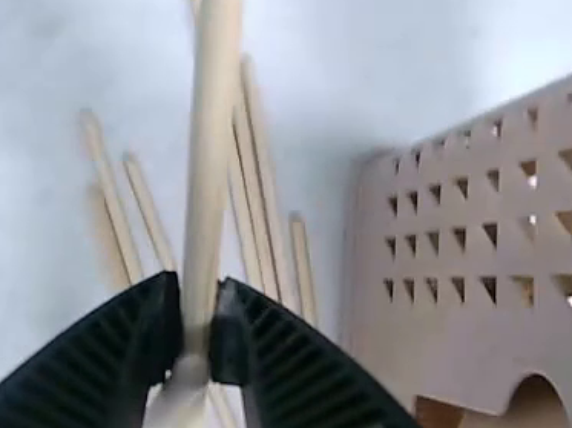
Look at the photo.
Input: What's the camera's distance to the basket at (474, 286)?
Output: Around 20.2 centimeters.
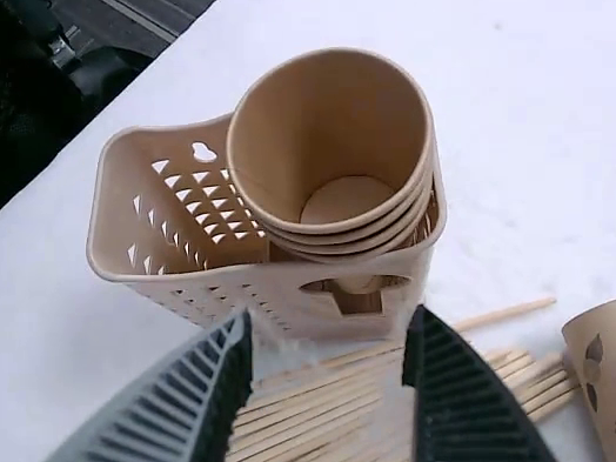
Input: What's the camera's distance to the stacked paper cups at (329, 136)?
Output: Around 22.4 centimeters.
